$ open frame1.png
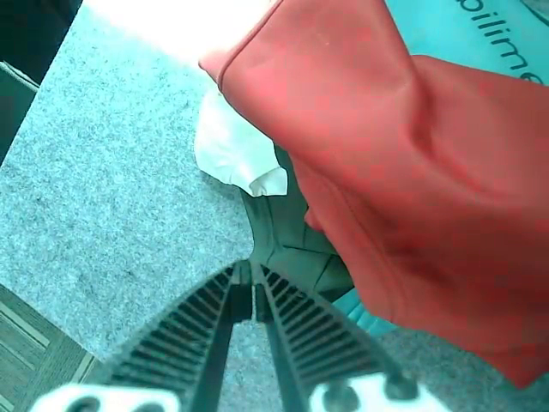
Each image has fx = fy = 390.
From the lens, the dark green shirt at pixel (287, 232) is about 10.0in away.
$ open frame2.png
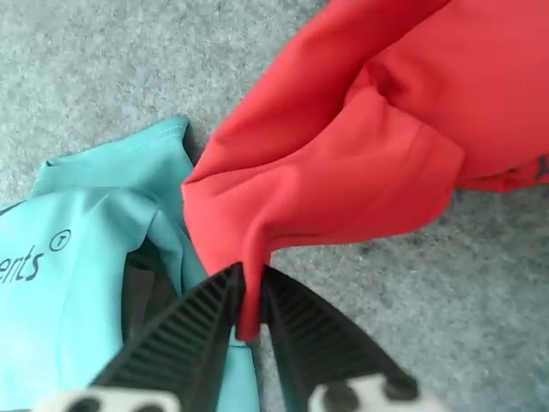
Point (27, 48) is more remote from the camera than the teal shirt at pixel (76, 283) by 3.8in.
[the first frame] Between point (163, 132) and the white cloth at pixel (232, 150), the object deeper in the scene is point (163, 132).
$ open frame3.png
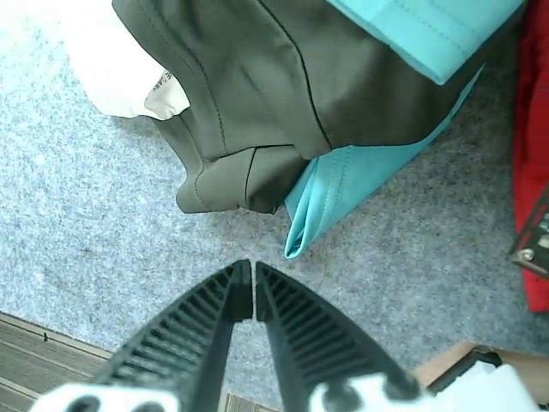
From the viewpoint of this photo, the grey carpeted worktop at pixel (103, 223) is 10.8in away.
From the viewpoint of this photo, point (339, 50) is 5.8in away.
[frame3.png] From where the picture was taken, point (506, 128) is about 7.9in away.
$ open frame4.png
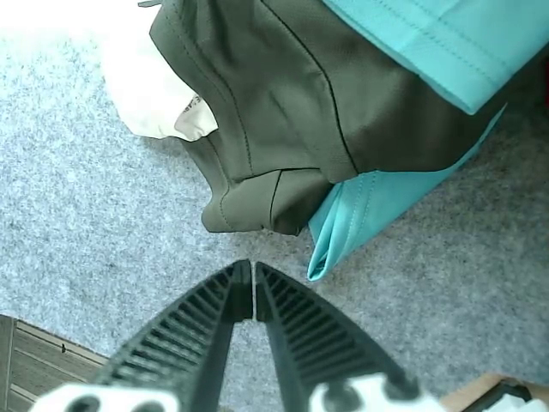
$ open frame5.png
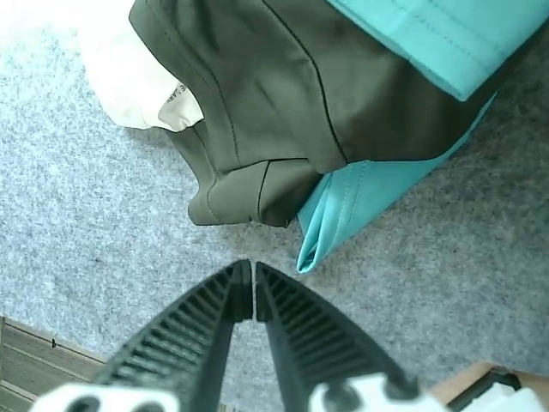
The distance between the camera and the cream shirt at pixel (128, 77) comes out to 7.8in.
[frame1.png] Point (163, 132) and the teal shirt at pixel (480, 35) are 8.4in apart.
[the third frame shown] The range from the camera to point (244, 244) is 9.8in.
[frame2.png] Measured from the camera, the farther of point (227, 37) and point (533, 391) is point (227, 37).
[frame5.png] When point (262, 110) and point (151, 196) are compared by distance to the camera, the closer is point (262, 110).
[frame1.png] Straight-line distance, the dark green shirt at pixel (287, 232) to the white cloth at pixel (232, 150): 2.5in.
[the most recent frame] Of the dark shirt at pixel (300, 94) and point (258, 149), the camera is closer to the dark shirt at pixel (300, 94).
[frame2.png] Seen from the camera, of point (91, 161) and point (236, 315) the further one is point (91, 161).
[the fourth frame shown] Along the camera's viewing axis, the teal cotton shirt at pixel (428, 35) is 5.1in out.
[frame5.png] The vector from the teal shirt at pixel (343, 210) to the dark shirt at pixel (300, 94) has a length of 2.4in.
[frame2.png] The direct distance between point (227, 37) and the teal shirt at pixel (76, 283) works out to 6.3in.
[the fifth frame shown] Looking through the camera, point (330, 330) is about 3.8in away.
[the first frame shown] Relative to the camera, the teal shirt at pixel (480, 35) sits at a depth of 7.8in.
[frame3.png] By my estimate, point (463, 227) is 8.2in from the camera.
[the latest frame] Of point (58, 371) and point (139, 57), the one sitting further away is point (58, 371).
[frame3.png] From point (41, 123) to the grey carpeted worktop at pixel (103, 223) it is 3.3in.
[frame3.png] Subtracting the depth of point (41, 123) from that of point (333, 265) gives -1.8in.
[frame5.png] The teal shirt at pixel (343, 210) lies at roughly 7.5in from the camera.
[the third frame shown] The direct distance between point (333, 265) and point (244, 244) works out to 2.3in.
